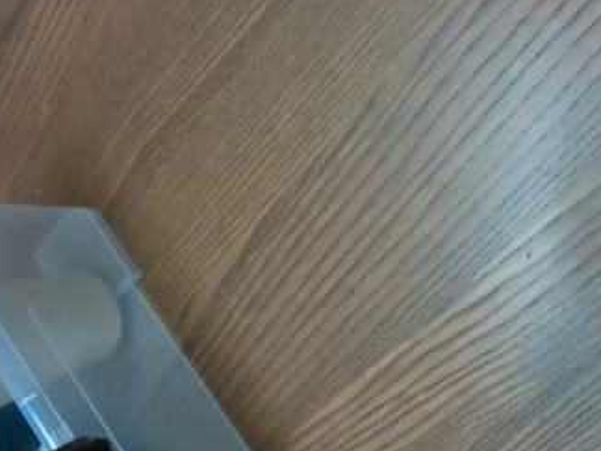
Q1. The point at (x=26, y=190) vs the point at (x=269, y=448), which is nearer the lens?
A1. In this photo, of the point at (x=26, y=190) and the point at (x=269, y=448), the one closer to the camera is the point at (x=269, y=448).

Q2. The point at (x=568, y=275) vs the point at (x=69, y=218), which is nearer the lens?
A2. In this photo, of the point at (x=568, y=275) and the point at (x=69, y=218), the one closer to the camera is the point at (x=568, y=275).

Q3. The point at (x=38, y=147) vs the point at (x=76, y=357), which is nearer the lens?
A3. In this photo, of the point at (x=38, y=147) and the point at (x=76, y=357), the one closer to the camera is the point at (x=76, y=357).

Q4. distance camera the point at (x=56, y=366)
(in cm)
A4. The distance from the camera to the point at (x=56, y=366) is 35.4 cm.

